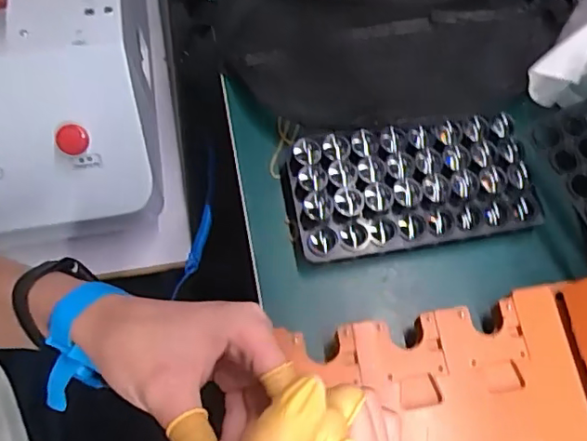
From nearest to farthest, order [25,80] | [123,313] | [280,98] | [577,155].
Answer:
[123,313]
[577,155]
[280,98]
[25,80]

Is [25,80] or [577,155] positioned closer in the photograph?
[577,155]

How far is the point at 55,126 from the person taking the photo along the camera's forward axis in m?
0.56

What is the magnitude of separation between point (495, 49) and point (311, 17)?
16.5cm

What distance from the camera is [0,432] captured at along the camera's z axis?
53.6cm

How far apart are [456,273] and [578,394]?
0.12 meters

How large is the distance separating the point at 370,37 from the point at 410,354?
10.70 inches

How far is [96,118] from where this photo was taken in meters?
0.56

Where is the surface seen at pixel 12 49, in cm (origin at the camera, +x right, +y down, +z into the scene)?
(-25.8, -15.7, 53.7)

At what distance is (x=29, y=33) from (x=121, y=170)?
14.9 cm

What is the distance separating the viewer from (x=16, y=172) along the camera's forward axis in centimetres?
57.5

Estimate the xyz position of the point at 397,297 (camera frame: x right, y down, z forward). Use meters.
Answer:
(0.083, 0.061, 0.444)

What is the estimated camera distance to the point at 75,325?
0.32m

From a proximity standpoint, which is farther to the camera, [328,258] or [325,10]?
[325,10]

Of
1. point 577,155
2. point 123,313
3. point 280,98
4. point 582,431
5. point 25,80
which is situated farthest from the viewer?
point 25,80

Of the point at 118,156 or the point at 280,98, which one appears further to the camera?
the point at 118,156

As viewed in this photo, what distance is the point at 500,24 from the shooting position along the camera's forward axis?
483 millimetres

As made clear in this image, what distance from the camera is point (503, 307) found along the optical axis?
0.40m

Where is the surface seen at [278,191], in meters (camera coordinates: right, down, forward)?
(-0.012, -0.024, 0.471)

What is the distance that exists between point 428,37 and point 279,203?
0.19 meters

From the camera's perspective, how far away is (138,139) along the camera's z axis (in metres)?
0.57

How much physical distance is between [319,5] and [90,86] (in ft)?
0.76

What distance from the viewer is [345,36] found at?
49.2 cm
